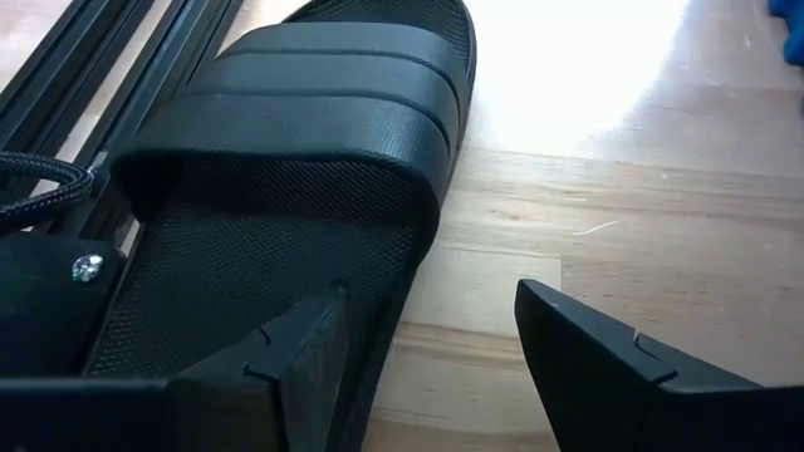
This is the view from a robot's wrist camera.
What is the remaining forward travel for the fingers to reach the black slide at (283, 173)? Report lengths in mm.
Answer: It's 22 millimeters.
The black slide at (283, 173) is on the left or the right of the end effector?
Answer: Confirmed: left.
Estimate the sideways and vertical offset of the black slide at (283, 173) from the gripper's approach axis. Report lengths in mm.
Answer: Go 46 millimeters left and 30 millimeters up.
